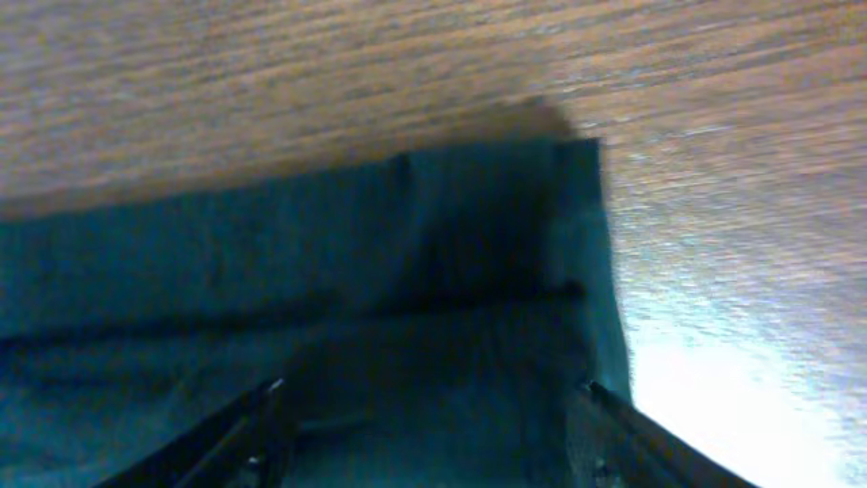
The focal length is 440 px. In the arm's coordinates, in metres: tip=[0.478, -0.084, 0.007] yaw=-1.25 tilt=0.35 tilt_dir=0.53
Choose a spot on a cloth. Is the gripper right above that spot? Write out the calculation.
Cloth: at (170, 293)
Where the gripper would land: (432, 385)
Offset right in the picture ~ -0.066 m
Offset up in the picture ~ 0.020 m
Picture right, in the arm's axes = (cos(yaw), sin(yaw)) = (cos(-1.25), sin(-1.25)) = (0.315, -0.949)
Picture up, in the arm's axes = (-sin(yaw), cos(yaw)) = (0.949, 0.315)
Move = offset right * picture right + offset up * picture up = -0.066 * (0.315, -0.949) + 0.020 * (0.949, 0.315) = (-0.002, 0.069) m
New position = tip + move = (0.478, -0.084) + (-0.002, 0.069) = (0.476, -0.015) m
Distance to move = sqrt((-0.002)**2 + 0.069**2) = 0.069 m
Lined up (within 0.02 m)? 0.069 >= 0.02, so no
